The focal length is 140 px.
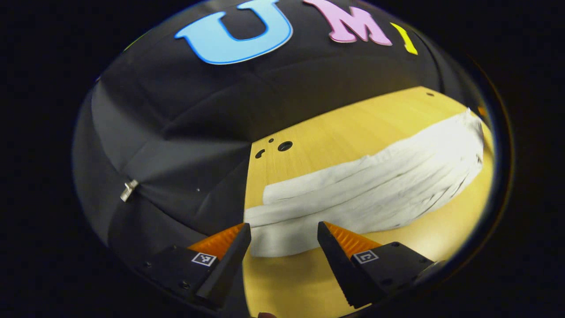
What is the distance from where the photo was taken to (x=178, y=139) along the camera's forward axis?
1.495 feet

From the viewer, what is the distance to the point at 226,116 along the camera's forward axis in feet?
1.536

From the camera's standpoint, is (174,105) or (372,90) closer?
(174,105)

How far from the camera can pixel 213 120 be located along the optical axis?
0.461 m

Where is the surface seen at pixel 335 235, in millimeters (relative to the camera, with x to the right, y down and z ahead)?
(46, 73, 100)

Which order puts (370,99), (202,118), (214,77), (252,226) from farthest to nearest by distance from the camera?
(370,99) > (202,118) > (214,77) > (252,226)

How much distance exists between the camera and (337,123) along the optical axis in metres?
0.502

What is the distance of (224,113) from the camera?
454 millimetres

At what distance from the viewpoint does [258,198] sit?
0.350 meters

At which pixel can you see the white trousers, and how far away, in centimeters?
[375, 186], 22.5 centimeters

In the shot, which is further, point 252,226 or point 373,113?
point 373,113

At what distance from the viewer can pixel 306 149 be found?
44.3 cm

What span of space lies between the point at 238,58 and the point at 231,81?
0.096 metres

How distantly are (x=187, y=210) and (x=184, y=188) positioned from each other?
0.366ft

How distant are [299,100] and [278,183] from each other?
1.159 feet

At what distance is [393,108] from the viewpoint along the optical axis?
442 mm

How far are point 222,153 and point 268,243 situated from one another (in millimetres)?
478

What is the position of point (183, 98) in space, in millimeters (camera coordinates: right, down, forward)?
(-332, -240, 345)
